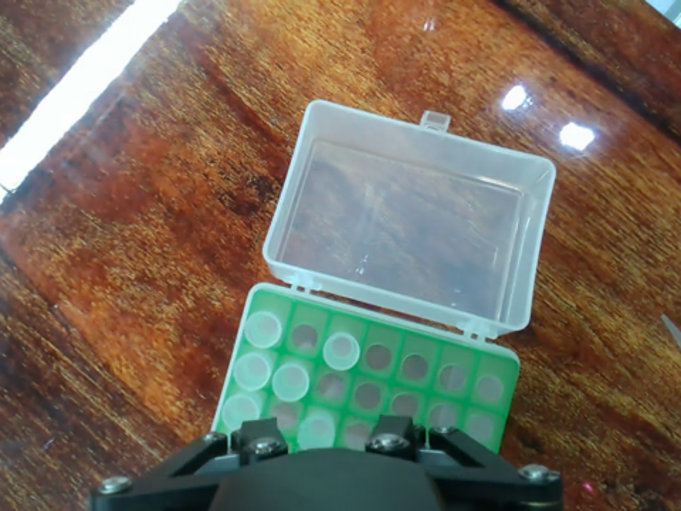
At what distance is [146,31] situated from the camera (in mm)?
424

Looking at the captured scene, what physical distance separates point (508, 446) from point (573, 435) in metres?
0.042

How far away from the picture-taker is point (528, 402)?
41.4 centimetres

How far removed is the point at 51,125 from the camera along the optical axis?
42.3 centimetres

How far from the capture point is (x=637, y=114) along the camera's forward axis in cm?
41.9

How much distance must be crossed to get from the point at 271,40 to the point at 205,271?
15.9 cm

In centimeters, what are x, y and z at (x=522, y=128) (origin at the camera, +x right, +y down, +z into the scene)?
(11.9, -8.3, 42.0)

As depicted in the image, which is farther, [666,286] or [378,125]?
[666,286]

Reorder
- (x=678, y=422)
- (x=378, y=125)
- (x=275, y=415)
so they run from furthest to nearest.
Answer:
(x=678, y=422)
(x=378, y=125)
(x=275, y=415)

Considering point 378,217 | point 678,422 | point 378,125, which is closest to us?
point 378,125

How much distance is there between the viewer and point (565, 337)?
415 millimetres

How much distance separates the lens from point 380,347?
28.1cm

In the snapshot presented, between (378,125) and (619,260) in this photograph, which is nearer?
(378,125)

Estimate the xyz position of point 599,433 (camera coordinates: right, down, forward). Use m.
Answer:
(0.165, 0.114, 0.413)

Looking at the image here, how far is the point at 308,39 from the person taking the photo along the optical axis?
1.389 ft

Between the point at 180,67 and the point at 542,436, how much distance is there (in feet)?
1.102

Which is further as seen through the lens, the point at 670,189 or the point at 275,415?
the point at 670,189

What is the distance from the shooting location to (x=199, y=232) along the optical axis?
1.378 feet

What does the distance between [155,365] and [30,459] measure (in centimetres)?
10.0

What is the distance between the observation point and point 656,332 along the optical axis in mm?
415

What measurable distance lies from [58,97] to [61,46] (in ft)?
0.112

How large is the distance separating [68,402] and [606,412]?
1.135 ft

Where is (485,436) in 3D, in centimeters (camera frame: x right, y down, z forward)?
(6.3, 7.9, 28.0)
